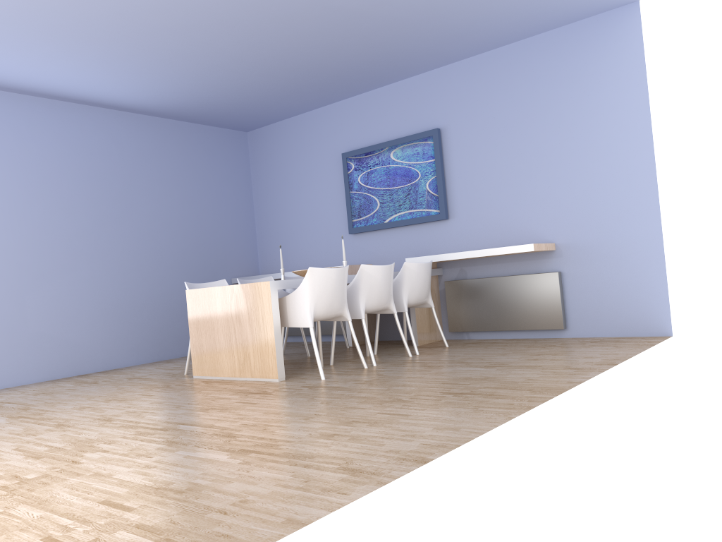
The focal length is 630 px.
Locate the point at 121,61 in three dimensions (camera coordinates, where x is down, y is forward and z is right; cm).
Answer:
(-177, 530, -203)

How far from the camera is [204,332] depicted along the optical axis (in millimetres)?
4950

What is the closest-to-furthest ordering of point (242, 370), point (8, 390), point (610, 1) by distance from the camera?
point (242, 370), point (610, 1), point (8, 390)

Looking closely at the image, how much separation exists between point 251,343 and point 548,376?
2.13 metres

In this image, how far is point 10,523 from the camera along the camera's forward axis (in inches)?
76.9

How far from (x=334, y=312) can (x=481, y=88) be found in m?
2.75

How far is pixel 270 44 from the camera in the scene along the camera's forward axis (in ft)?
17.1

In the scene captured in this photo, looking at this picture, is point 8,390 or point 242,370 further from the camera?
point 8,390

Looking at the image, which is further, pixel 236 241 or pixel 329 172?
pixel 236 241

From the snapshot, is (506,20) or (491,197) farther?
(491,197)

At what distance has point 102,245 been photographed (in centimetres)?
637

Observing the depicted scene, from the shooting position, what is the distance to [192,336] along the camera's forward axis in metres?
5.06

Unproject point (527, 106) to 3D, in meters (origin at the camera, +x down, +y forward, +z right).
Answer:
(-1.49, 5.64, 1.50)

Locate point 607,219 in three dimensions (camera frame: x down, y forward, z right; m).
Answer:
(-0.43, 5.24, 2.07)

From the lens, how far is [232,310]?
4728mm

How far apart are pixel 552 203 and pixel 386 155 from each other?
6.13ft

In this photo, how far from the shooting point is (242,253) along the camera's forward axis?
779 centimetres

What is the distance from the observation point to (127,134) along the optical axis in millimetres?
6686

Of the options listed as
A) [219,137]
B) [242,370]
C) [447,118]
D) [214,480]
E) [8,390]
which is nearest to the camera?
[214,480]

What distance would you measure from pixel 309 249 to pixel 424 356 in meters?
2.74

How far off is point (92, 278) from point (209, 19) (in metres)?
2.97

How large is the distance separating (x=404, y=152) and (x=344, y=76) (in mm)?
964

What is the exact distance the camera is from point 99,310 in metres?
6.29
